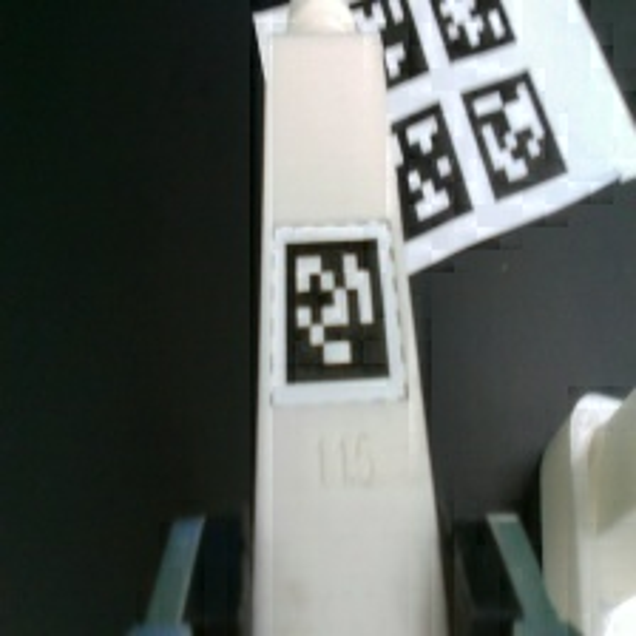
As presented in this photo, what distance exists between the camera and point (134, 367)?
22.9 centimetres

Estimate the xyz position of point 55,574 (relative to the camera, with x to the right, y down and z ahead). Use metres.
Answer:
(-0.119, 0.066, 0.200)

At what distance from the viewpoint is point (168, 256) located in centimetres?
24.8

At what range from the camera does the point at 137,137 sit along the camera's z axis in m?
0.27

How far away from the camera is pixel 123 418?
22.2cm

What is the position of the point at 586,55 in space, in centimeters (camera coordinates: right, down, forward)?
(17.1, -9.4, 29.2)

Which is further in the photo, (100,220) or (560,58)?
(560,58)

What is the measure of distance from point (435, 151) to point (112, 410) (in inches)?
7.71

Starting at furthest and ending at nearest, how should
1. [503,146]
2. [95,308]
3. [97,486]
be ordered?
[503,146]
[95,308]
[97,486]

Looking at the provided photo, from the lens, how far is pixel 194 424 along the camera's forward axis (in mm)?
220

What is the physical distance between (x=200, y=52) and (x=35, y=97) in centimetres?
10.3

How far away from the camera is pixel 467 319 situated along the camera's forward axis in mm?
237

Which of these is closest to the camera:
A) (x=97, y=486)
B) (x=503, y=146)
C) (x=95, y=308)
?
(x=97, y=486)

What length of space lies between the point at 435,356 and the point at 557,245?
0.269 ft

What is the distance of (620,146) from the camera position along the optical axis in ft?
0.89

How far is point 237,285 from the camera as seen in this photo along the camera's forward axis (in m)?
0.24

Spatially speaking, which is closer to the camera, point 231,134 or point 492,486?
point 492,486

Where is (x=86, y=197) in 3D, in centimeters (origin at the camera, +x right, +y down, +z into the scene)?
(-13.6, -3.8, 26.0)

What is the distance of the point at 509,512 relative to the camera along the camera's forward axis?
209 mm

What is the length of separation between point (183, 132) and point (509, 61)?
208 millimetres

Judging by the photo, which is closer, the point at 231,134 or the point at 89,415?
the point at 89,415

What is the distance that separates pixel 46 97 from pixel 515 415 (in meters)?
0.29

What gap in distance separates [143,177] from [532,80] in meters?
0.24
